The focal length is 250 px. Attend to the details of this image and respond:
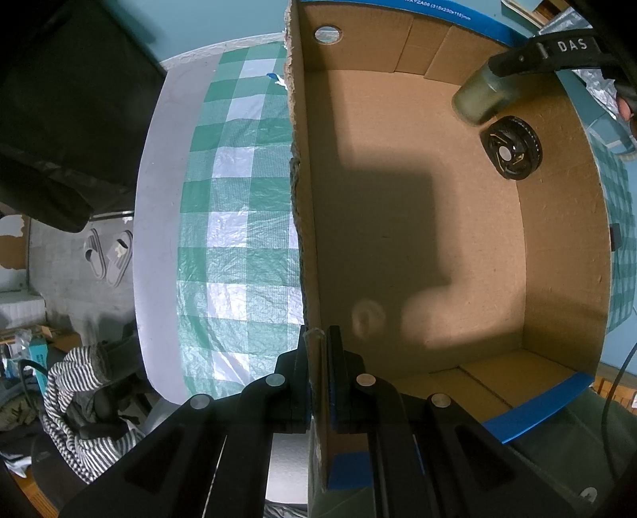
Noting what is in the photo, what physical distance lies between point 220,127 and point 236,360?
20.9 centimetres

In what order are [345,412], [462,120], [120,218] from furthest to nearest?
[120,218] > [462,120] > [345,412]

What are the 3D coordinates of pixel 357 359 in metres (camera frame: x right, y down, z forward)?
(0.017, 0.037, 0.093)

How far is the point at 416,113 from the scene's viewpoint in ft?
0.598

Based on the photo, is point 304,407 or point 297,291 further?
point 297,291

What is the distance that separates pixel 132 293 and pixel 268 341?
42.58 inches

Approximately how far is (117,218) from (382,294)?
1.261 m

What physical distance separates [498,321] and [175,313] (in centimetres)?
30.2

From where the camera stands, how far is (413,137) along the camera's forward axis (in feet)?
0.601

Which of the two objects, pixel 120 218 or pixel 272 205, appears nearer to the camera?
pixel 272 205

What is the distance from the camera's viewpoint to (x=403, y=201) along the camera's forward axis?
0.185 meters

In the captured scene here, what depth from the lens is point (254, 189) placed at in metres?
0.187

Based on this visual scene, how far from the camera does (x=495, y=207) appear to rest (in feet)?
0.599

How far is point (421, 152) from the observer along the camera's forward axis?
0.183 metres

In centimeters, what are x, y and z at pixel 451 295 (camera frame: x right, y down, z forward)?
(11.5, 2.3, 18.5)

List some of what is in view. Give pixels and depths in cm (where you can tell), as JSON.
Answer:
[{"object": "open cardboard box", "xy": [564, 255]}, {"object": "tin", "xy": [484, 97], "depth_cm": 13.7}, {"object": "black ribbed wheel", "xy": [511, 149], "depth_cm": 14.8}, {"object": "green checked tablecloth", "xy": [234, 207], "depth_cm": 18.7}]

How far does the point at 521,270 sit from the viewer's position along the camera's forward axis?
18.3 cm

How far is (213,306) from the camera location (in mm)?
189
